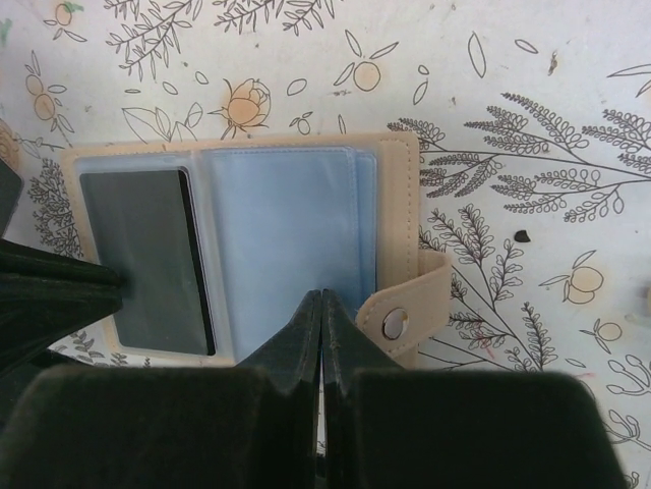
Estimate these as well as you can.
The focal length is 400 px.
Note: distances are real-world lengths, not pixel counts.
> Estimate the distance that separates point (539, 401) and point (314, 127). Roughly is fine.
5 inches.
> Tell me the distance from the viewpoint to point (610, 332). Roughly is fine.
5 inches.
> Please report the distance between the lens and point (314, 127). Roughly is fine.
6 inches.
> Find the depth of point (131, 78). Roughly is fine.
6 inches.
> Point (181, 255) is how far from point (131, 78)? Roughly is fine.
3 inches.
